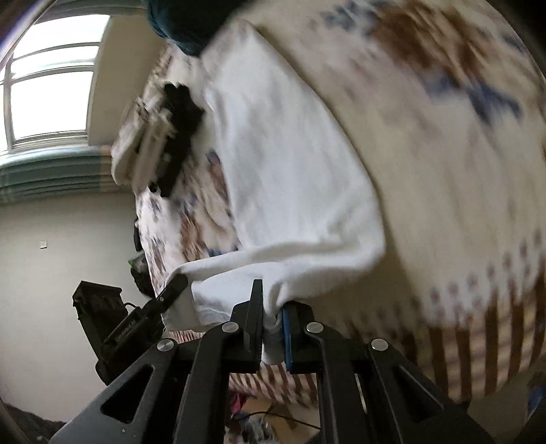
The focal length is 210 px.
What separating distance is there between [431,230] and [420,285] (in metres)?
0.055

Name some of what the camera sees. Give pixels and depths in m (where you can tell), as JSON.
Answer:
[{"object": "blanket", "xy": [444, 171], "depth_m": 0.141}, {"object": "pale wall", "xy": [51, 239]}, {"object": "window", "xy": [48, 85]}]

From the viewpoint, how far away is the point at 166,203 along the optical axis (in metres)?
0.639

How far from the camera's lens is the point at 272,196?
28.4 centimetres

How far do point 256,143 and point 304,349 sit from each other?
27.9 centimetres

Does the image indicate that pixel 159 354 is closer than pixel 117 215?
Yes

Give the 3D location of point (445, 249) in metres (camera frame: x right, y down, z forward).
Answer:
(0.160, 0.019, 0.146)

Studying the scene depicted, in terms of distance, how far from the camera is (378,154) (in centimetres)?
18.8

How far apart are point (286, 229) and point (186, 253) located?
1.186ft

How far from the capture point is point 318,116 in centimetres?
21.9

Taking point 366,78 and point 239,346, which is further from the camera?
point 366,78

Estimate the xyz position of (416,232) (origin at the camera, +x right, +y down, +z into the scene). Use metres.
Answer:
(0.138, 0.003, 0.168)

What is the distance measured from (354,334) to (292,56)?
1.266 ft

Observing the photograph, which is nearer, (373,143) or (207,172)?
(373,143)

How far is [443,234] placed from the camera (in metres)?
0.147

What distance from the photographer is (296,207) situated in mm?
256

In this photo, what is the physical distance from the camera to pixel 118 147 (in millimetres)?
468

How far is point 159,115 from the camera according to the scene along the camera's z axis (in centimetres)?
41.0
